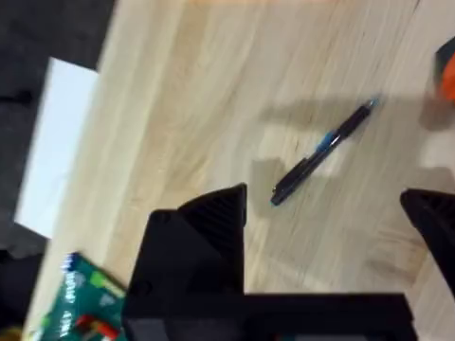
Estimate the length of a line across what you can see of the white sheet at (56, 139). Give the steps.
Physical size ≈ 39.2 cm
Endpoints: (36, 232), (74, 64)
Size in pixels = √((74 - 36)² + (232 - 64)²) = 172 px
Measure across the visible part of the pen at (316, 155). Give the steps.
Physical size ≈ 14.2 cm
Endpoints: (270, 202), (376, 96)
Size in pixels = √((376 - 270)² + (202 - 96)²) = 150 px
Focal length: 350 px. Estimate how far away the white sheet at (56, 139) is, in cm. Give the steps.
Distance = focal length × physical size / size in pixels = 350 × 39.2 / 172 = 79.8 cm
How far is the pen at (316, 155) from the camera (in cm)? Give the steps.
Distance = focal length × physical size / size in pixels = 350 × 14.2 / 150 = 33.1 cm
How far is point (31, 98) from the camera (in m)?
1.586
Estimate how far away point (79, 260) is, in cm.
43.0
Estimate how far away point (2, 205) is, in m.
1.674
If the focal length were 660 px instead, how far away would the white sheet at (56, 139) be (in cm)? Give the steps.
Distance = focal length × physical size / size in pixels = 660 × 39.2 / 172 = 150.4 cm
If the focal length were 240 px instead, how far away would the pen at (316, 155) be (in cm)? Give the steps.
Distance = focal length × physical size / size in pixels = 240 × 14.2 / 150 = 22.7 cm
